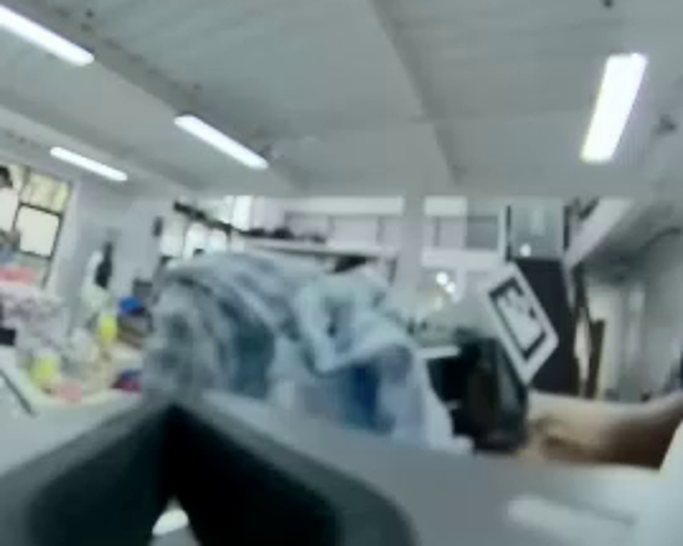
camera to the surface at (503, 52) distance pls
about 2.309 m
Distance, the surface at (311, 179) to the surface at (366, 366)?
about 4.657 m
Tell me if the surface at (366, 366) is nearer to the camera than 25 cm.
yep
